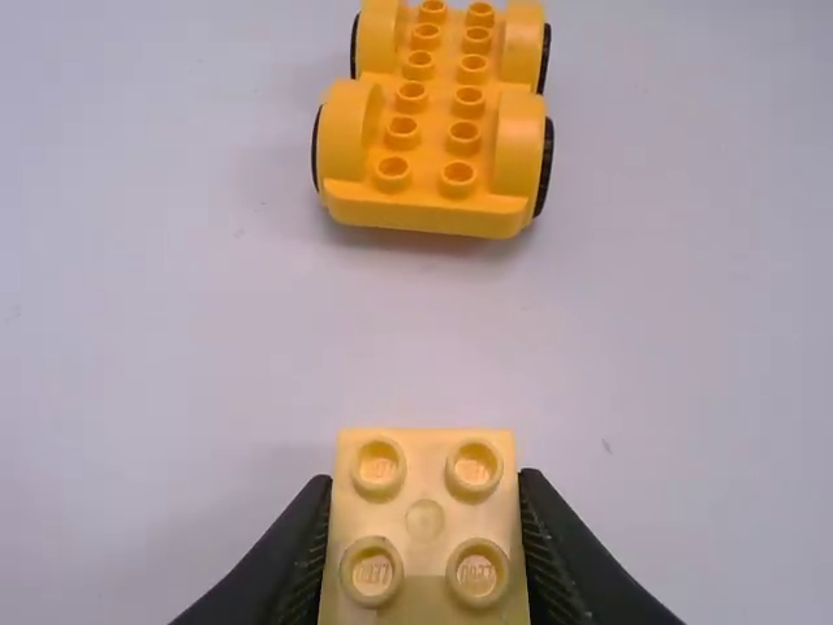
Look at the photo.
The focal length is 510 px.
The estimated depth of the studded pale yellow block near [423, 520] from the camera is 3.4 in.
